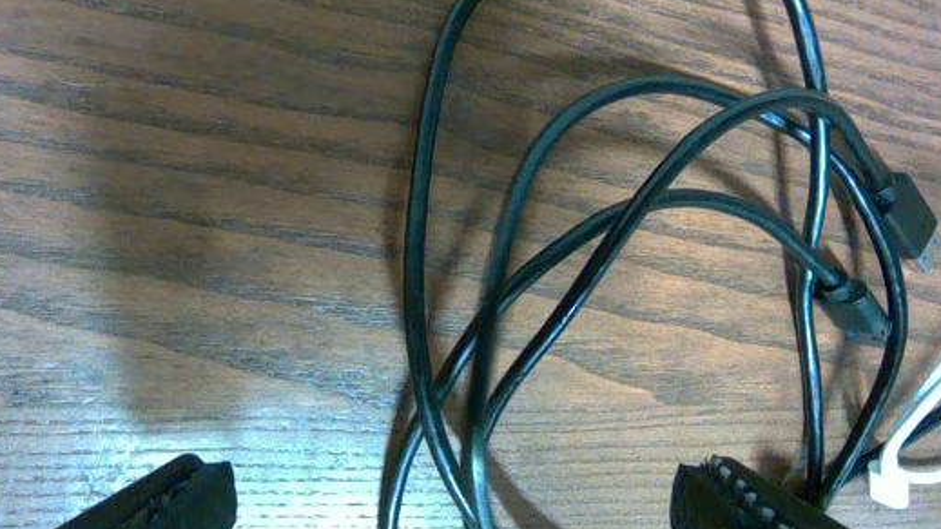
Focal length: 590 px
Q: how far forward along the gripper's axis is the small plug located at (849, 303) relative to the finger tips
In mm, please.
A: 85 mm
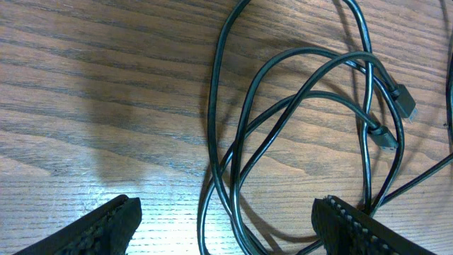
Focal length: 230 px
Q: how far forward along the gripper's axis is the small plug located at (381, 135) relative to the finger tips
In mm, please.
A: 84 mm
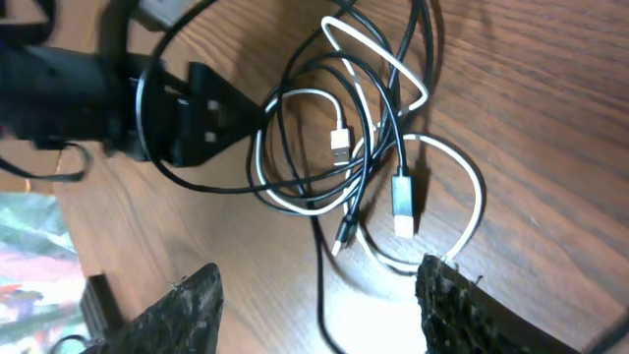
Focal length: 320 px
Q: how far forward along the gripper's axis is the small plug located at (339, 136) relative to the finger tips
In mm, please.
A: 160 mm
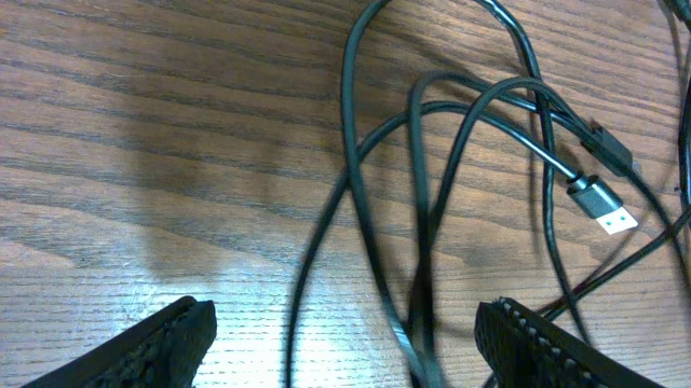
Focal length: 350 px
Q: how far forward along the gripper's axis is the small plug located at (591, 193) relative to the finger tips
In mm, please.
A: 88 mm
